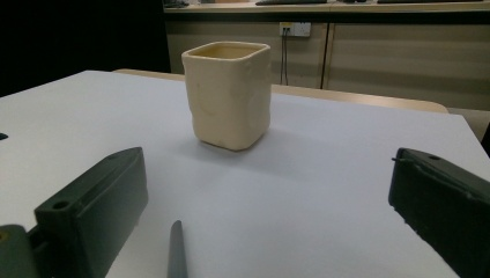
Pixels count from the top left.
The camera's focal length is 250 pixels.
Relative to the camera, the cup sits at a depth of 26 cm.
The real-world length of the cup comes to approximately 13 cm.
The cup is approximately 9 cm in width.
